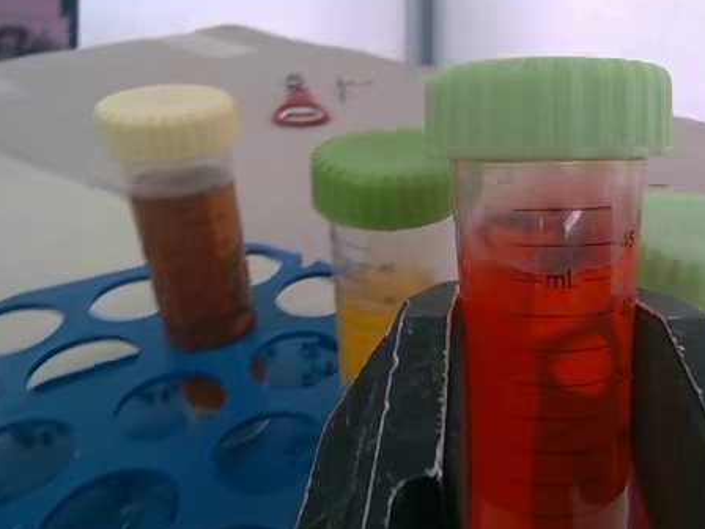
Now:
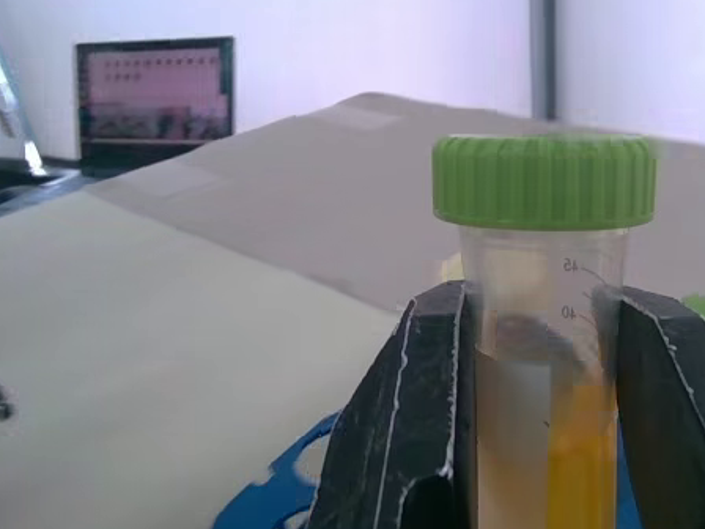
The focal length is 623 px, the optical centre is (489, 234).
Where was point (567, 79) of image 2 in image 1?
[444, 30]
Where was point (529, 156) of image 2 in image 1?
moved
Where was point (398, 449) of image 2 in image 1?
on the gripper
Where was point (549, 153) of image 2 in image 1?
moved
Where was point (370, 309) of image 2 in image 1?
hidden
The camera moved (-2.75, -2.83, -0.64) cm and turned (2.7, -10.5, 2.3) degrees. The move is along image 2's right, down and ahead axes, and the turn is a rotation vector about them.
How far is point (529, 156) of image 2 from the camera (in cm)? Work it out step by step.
Match in image 1: it moved, so can't triangulate
Depth by eye ~ 8.1 cm
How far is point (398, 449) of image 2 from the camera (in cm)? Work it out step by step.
Match in image 1: it moves with the camera, so can't triangulate
Depth by eye ~ 5.9 cm
